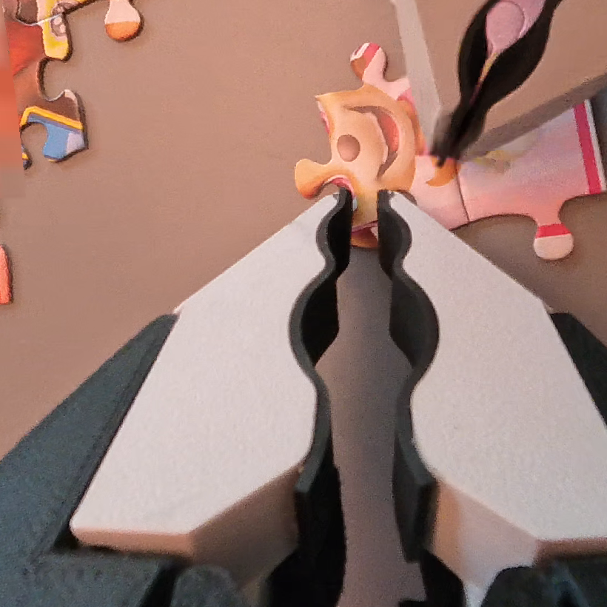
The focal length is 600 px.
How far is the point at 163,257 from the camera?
0.557 feet

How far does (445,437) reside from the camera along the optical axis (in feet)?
0.244

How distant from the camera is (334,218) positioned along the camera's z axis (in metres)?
0.121

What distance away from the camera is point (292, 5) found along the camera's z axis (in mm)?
153

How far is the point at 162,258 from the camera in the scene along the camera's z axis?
170mm

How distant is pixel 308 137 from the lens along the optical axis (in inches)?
6.11
